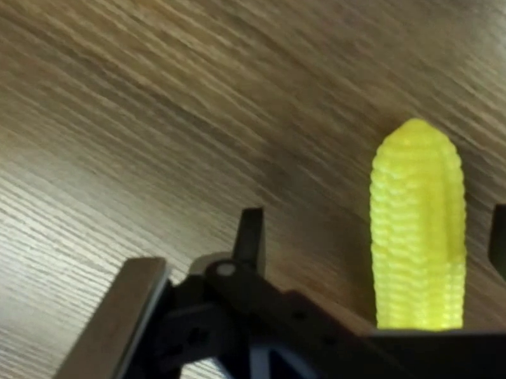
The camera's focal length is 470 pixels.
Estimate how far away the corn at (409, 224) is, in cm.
14.8
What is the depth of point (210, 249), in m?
0.18
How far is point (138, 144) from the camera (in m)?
0.17
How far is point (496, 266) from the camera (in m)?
0.16
